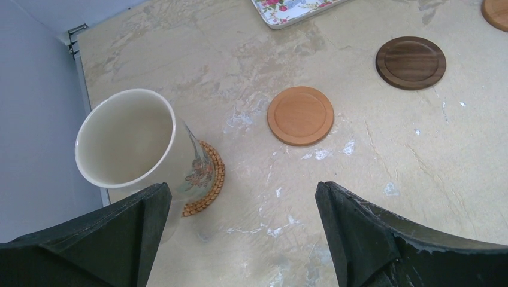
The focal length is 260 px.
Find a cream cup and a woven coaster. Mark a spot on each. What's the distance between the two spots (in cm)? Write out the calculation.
Cream cup: at (129, 140), depth: about 27.4 cm
Woven coaster: at (219, 174), depth: about 34.1 cm
Gap in the image plane: about 9.7 cm
Depth gap = 34.1 - 27.4 = 6.7 cm
Straight-line distance = sqrt(gap in the image plane^2 + depth gap^2) = sqrt(9.7^2 + 6.7^2) = 11.8 cm
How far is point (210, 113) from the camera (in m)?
0.384
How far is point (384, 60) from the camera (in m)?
0.364
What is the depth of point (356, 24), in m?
0.403
